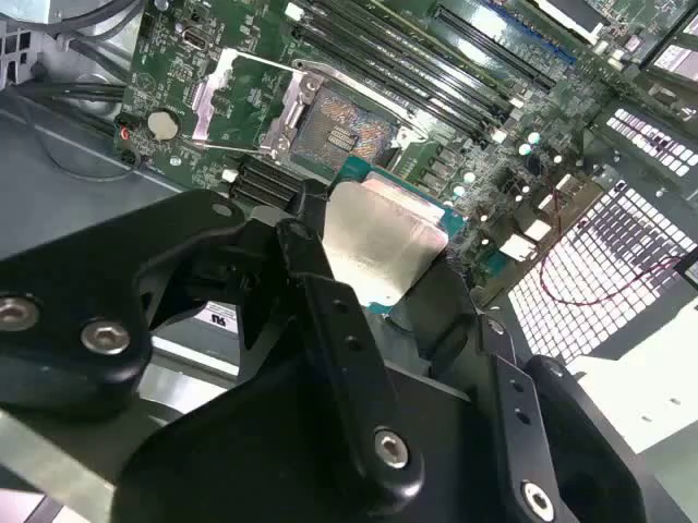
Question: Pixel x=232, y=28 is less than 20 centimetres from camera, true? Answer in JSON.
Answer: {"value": false}

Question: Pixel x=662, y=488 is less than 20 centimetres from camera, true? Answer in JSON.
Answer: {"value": true}

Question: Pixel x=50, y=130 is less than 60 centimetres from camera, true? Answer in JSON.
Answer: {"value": true}

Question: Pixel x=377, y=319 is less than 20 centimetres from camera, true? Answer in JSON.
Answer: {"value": false}

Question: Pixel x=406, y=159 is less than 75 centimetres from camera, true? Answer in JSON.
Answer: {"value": true}

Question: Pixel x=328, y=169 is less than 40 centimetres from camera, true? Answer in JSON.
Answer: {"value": true}

